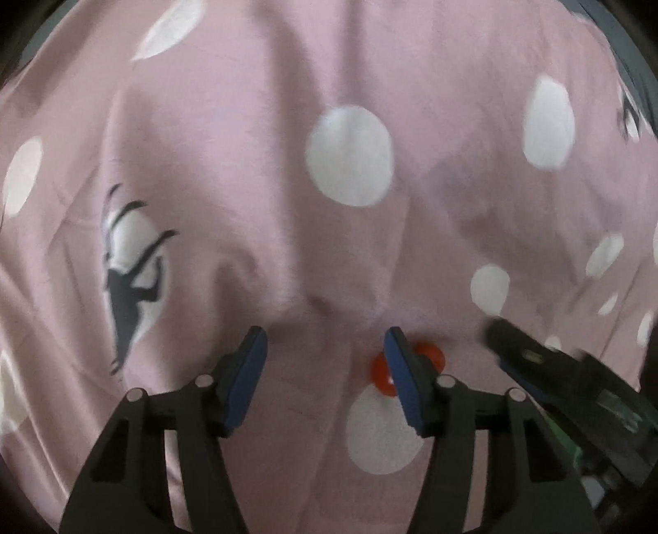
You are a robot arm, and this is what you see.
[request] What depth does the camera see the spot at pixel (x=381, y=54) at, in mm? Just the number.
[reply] 110
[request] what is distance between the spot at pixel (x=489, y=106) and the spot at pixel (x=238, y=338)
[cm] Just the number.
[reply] 19.9
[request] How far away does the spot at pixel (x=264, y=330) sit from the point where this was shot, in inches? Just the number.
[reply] 4.6
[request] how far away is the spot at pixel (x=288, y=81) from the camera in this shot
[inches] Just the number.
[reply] 4.2
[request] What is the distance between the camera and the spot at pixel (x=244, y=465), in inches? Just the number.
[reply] 3.8
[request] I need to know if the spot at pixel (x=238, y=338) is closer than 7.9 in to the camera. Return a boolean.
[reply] true
